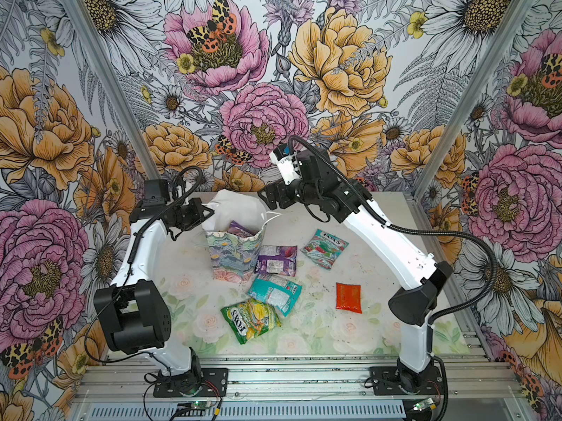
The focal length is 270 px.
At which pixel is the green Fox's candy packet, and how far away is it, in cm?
(253, 315), 84.5 cm
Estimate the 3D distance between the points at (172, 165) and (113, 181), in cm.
28.7
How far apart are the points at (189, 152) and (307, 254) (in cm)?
63.7
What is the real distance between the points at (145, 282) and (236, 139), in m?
0.74
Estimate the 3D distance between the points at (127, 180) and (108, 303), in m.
0.69
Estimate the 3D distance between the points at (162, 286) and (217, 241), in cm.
32.8
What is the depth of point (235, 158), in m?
1.13
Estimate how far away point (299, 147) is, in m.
1.08
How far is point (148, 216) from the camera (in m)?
0.59
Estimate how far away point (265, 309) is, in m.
0.86
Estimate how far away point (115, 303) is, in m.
0.47
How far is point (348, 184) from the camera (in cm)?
47.1
